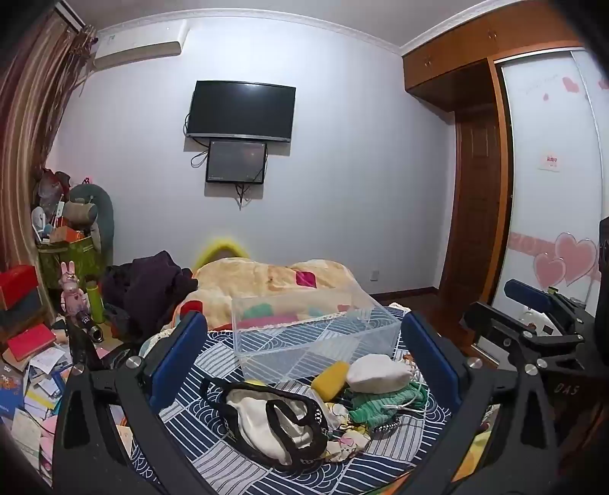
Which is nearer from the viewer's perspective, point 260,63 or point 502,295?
point 502,295

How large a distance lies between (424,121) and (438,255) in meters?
1.420

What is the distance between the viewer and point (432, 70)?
134.9cm

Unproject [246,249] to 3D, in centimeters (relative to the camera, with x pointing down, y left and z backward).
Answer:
(1.8, 43.0, -166.7)

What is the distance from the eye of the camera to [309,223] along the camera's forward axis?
5.783ft

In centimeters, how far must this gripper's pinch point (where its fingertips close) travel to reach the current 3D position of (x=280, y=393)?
16.5

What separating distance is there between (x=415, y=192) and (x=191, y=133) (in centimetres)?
194.9

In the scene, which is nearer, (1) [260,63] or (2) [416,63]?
(1) [260,63]

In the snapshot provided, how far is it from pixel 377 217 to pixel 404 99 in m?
1.201

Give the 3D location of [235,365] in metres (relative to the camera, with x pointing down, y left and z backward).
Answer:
(0.197, 0.116, -0.341)

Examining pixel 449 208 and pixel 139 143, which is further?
pixel 449 208

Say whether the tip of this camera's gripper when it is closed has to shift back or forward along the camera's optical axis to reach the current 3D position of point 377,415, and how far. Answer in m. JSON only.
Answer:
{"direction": "forward", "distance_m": 0.083}

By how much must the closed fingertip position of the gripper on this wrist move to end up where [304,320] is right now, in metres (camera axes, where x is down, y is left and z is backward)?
(0.118, 0.001, -0.343)

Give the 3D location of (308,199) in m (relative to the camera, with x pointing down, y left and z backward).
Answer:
(-0.349, -0.027, -1.720)

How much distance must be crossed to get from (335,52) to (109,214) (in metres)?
2.201

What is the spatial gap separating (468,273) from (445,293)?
0.387m

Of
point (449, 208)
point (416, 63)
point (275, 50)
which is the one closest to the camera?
point (275, 50)

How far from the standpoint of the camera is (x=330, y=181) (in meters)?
1.736

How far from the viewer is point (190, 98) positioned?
1291 mm

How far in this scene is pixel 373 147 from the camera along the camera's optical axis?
177.2cm

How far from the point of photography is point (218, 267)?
906mm

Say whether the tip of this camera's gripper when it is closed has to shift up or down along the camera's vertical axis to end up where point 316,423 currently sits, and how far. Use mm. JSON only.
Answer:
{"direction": "down", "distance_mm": 140}

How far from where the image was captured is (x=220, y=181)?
4.750 feet

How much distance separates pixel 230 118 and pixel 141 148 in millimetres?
693

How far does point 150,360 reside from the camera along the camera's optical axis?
71 millimetres

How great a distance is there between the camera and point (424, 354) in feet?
0.301

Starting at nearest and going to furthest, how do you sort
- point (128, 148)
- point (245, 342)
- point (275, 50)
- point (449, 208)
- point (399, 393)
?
point (399, 393)
point (245, 342)
point (128, 148)
point (275, 50)
point (449, 208)
